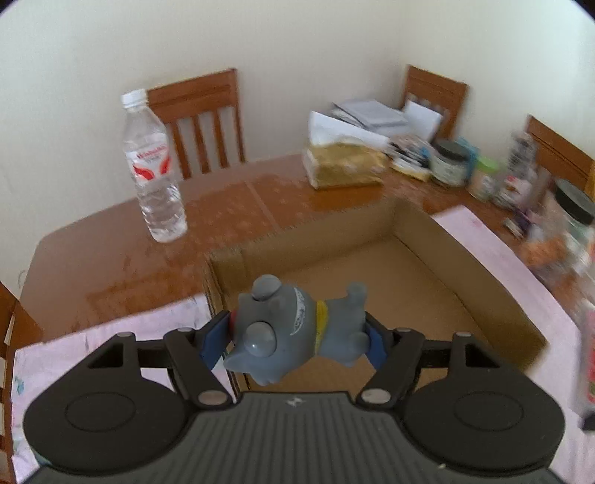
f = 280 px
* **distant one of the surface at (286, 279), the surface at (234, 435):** surface at (286, 279)
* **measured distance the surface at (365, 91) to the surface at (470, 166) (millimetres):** 1021
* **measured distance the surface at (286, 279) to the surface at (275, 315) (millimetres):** 192
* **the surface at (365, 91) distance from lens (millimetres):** 1235
